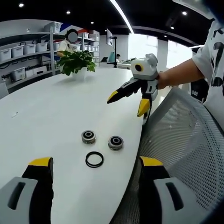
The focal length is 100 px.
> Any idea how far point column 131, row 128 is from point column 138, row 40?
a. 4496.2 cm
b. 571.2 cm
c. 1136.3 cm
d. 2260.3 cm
b
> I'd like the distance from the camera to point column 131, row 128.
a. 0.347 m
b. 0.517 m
a
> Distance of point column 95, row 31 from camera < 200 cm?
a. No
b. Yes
a
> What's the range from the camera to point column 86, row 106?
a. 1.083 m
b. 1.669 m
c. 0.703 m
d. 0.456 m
d
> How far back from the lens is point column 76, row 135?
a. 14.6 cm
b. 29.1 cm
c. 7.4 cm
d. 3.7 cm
b
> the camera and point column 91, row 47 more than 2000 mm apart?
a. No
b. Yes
b
